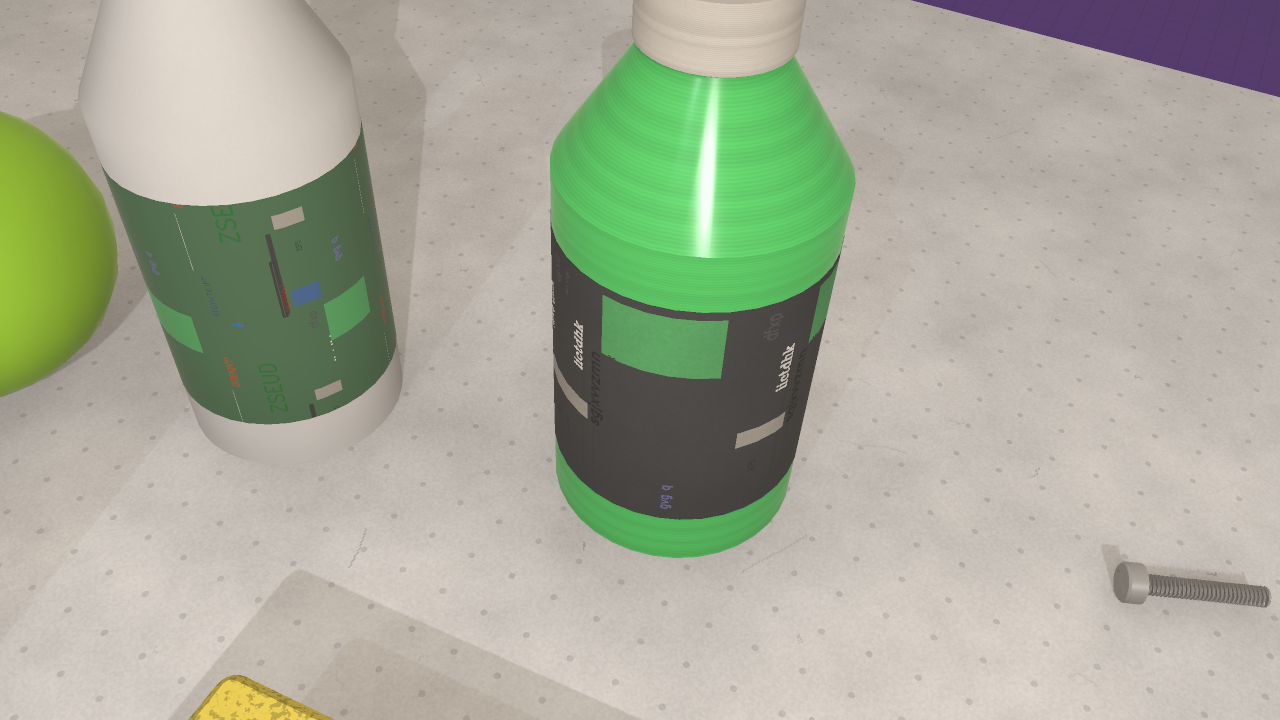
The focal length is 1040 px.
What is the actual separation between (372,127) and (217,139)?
182mm

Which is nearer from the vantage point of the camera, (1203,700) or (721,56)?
(721,56)

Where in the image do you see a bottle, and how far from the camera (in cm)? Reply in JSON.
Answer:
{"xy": [692, 275], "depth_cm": 18.7}

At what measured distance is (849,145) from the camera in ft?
1.246

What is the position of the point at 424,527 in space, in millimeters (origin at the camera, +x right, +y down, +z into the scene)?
(-52, 40, 250)

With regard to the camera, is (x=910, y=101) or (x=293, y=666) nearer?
(x=293, y=666)

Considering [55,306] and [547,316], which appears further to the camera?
[547,316]

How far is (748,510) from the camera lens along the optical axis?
242 mm

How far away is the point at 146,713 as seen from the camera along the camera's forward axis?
0.702ft

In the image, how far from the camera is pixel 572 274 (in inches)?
8.01

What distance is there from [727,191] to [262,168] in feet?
0.304

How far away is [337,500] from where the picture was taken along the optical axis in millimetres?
255

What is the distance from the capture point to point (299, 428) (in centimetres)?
25.5

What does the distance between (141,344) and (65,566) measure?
74mm

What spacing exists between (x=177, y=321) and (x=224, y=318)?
0.014m

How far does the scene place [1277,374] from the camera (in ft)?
0.991

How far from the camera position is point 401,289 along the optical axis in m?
0.312

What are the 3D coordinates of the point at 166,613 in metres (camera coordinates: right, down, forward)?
(-0.105, 0.056, 0.231)
